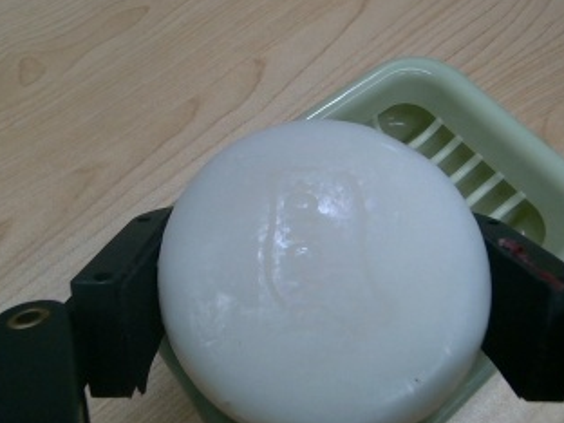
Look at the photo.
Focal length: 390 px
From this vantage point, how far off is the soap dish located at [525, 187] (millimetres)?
122 millimetres

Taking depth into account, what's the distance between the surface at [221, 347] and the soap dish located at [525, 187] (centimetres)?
10.6 centimetres

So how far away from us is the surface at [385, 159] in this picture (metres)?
0.078 metres

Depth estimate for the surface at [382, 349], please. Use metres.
0.065 metres

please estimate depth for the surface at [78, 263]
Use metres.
0.133 metres

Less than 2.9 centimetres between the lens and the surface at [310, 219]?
no

